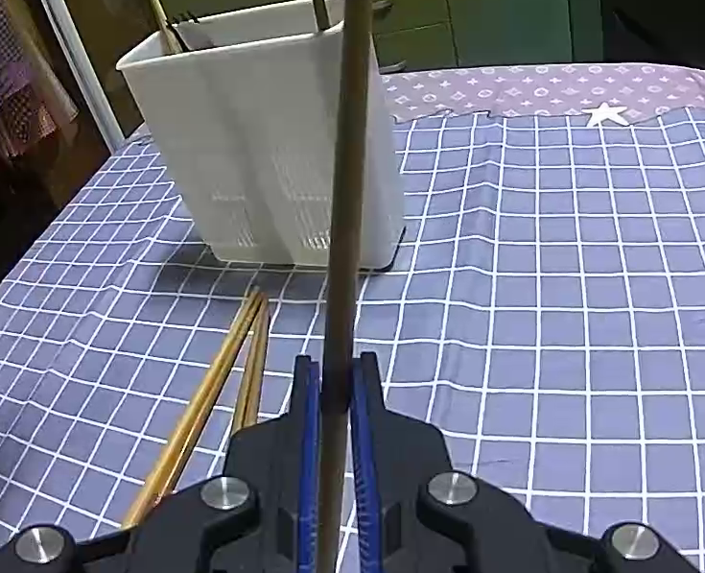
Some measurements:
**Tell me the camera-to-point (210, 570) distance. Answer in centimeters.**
approx. 7.0 centimetres

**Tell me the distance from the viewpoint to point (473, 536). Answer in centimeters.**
approx. 7.3 centimetres

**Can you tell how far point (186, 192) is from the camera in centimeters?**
approx. 36.9 centimetres

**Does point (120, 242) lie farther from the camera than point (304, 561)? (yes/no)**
yes

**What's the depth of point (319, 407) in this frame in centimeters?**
approx. 11.1 centimetres

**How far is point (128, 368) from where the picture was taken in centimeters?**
approx. 35.4 centimetres

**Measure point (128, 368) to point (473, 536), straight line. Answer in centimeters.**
approx. 32.3 centimetres

